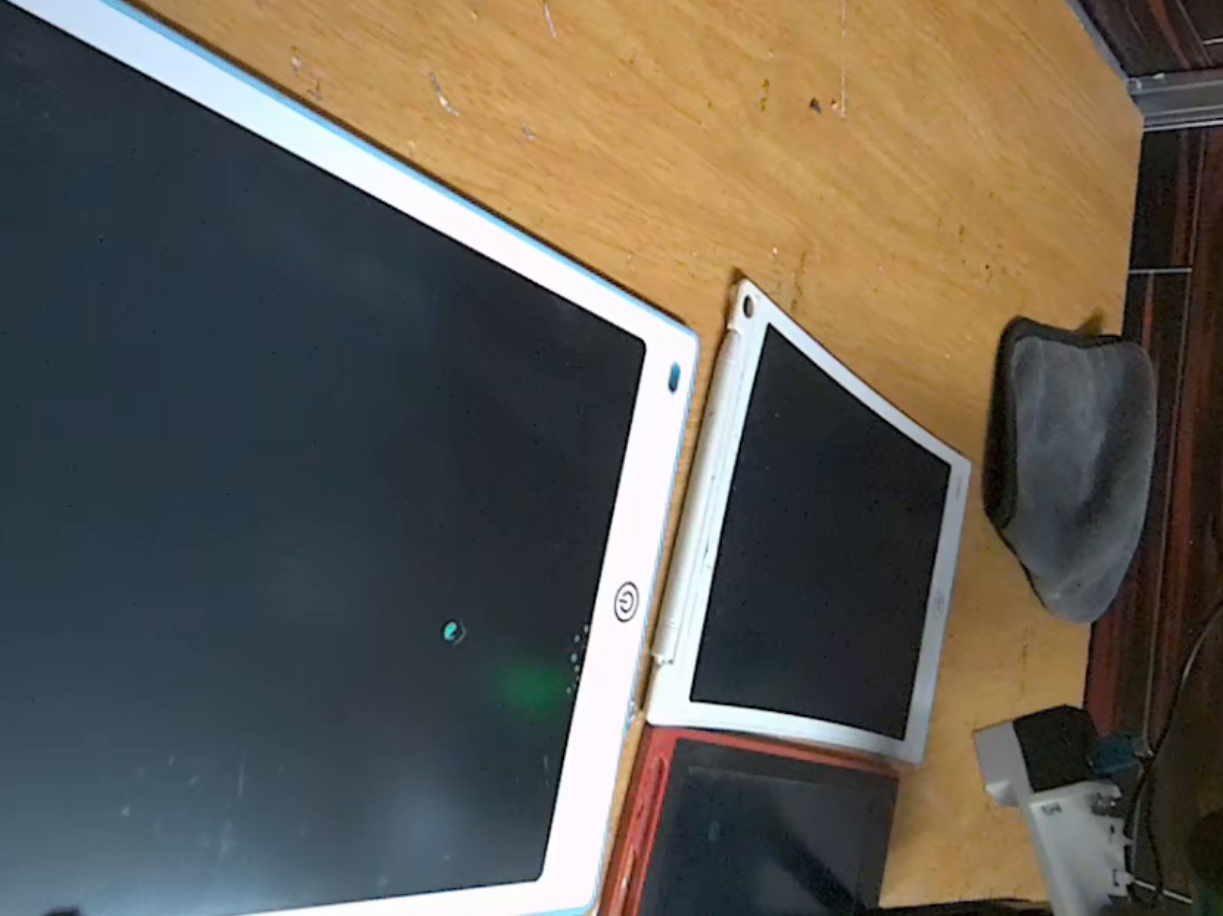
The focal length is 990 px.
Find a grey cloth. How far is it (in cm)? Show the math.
Position in the image: (1069, 416)
Edges: (1056, 614), (1080, 335)
Size in pixels = sqrt((1080 - 1056)**2 + (614 - 335)**2) = 280 px
True size ~ 17.7 cm
Distance = focal length * true size / size in pixels = 990 * 17.7 / 280 = 62.6 cm
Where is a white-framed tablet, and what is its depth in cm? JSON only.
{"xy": [822, 514], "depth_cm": 44.7}
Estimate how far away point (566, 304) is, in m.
0.319
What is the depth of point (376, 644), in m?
0.270
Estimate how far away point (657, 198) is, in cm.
35.6
